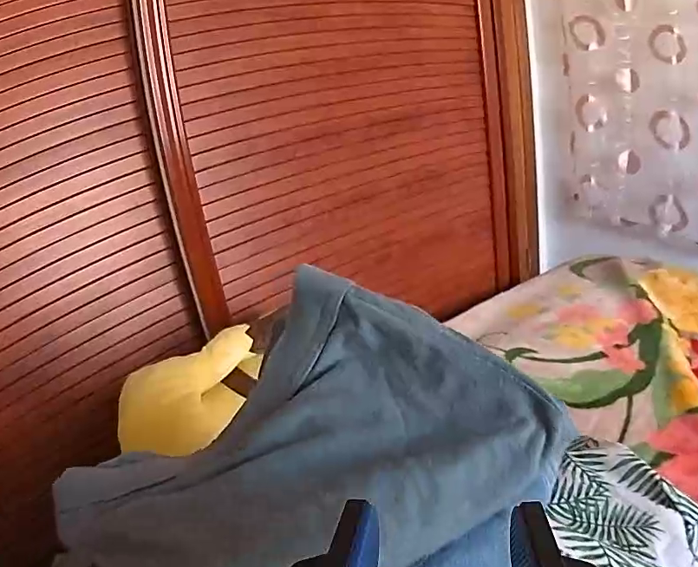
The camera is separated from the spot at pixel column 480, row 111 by 42 inches.
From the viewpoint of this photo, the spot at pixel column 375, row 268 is 38 inches away.
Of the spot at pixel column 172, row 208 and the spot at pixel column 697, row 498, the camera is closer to the spot at pixel column 697, row 498.
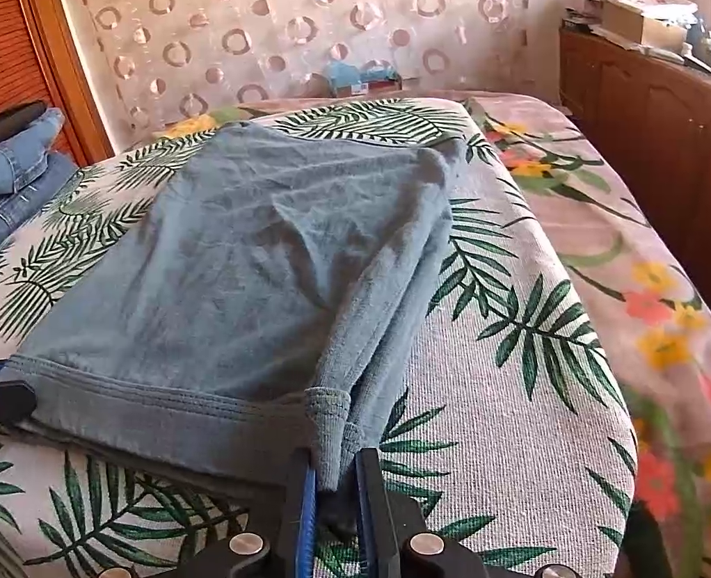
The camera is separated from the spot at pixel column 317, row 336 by 7 inches.
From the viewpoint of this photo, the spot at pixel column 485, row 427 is 5 inches away.
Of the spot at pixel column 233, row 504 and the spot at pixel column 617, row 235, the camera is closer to the spot at pixel column 233, row 504.
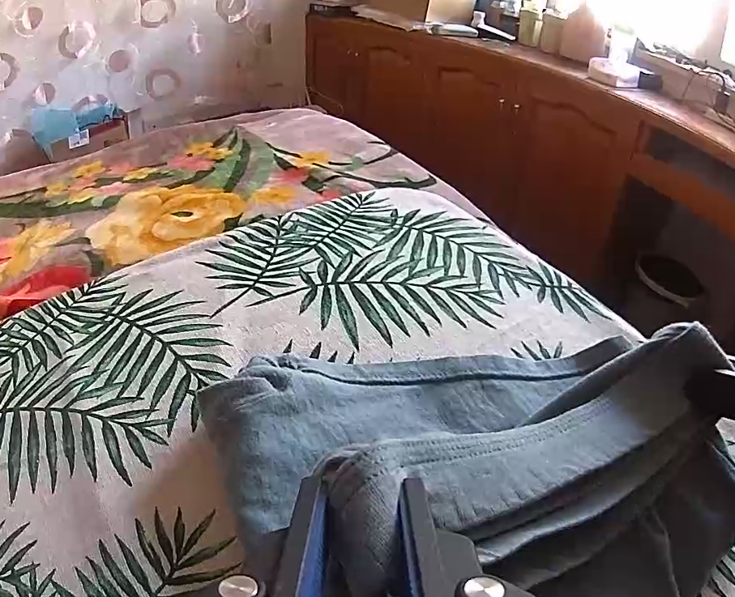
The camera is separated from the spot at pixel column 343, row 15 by 69 inches.
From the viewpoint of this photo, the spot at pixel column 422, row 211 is 15 inches away.
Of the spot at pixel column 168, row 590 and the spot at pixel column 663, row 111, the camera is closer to the spot at pixel column 168, row 590.
